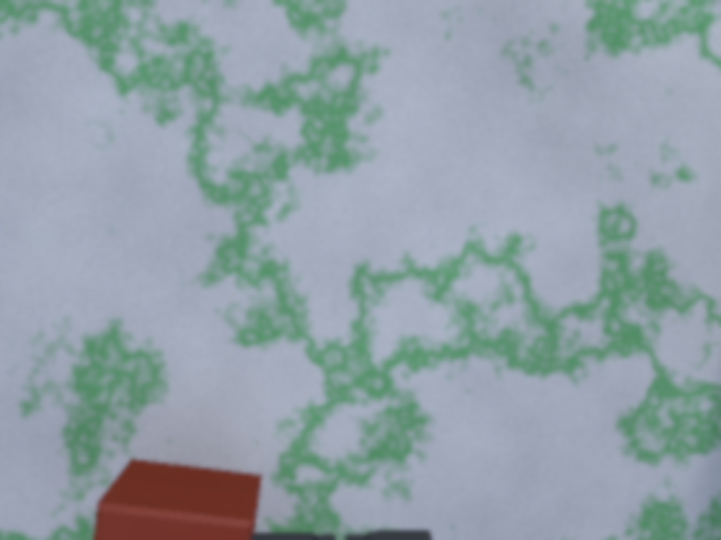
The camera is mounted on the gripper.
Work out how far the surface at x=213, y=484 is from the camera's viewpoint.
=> approx. 140 mm
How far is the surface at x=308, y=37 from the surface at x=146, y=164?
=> approx. 39 mm
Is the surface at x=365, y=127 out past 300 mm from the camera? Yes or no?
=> no
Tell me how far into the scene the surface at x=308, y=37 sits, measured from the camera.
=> approx. 150 mm
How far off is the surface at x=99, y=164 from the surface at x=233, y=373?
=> approx. 47 mm
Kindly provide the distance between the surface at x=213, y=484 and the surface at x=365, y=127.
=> approx. 73 mm
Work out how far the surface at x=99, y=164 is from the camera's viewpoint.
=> approx. 147 mm
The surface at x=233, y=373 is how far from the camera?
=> approx. 151 mm
